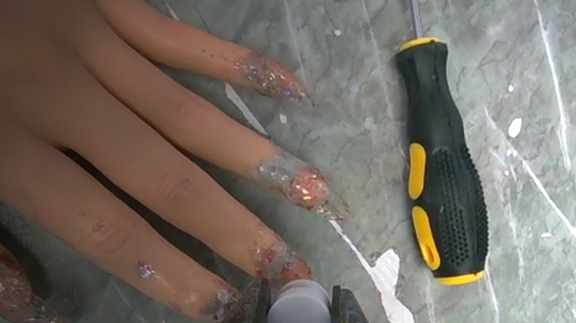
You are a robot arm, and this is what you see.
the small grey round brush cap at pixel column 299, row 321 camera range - 12.5 centimetres
